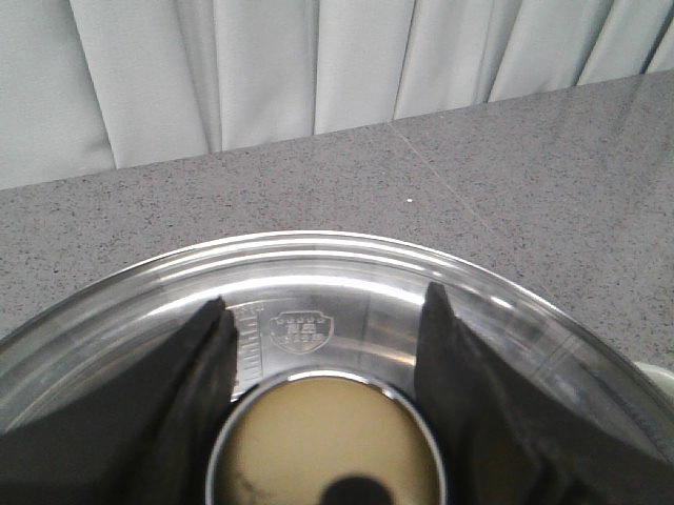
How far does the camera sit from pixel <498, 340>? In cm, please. around 18.6 cm
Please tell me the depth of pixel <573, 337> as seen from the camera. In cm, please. around 17.8 cm
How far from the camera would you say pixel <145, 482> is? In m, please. around 0.070 m
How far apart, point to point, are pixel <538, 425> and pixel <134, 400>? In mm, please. around 59 mm
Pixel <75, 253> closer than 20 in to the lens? yes
